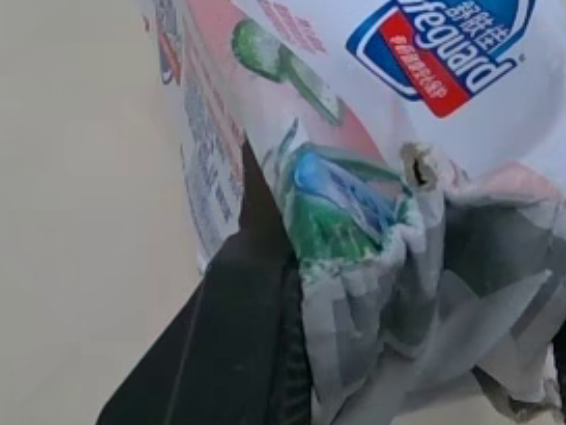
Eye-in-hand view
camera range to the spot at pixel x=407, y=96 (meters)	0.09
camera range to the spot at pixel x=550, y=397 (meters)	0.10
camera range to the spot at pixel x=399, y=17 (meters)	0.10
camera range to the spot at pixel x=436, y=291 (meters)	0.08
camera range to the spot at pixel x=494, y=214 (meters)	0.07
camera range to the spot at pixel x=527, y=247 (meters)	0.07
